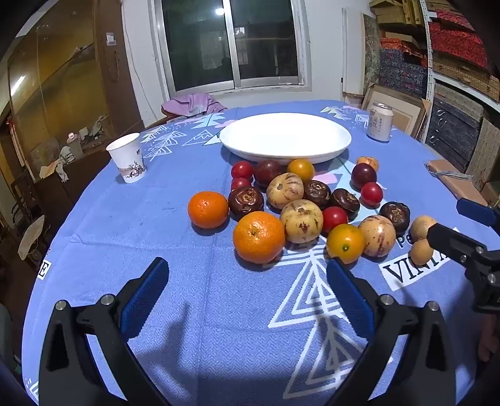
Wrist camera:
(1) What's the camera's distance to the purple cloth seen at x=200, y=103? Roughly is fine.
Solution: 104 centimetres.
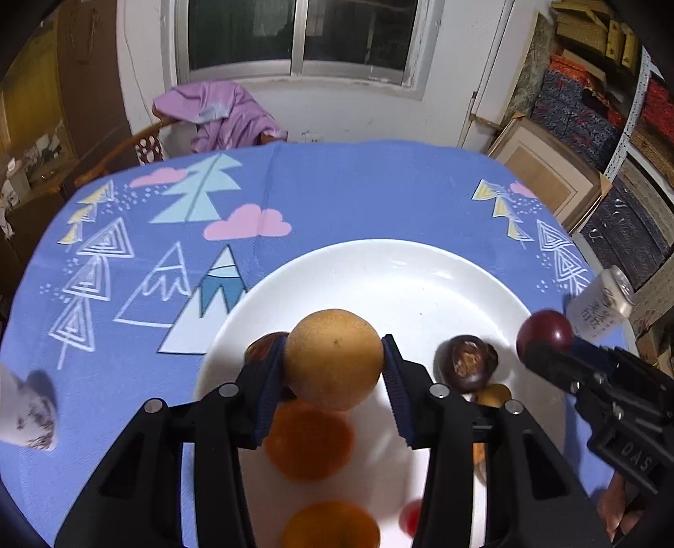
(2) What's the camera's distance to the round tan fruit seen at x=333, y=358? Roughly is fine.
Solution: 10 centimetres.
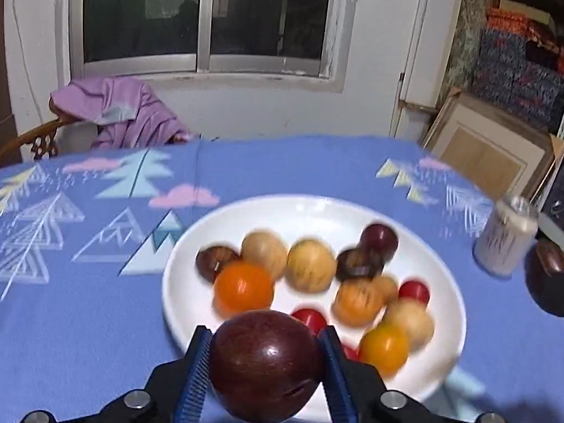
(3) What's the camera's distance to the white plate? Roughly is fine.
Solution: 36 centimetres.
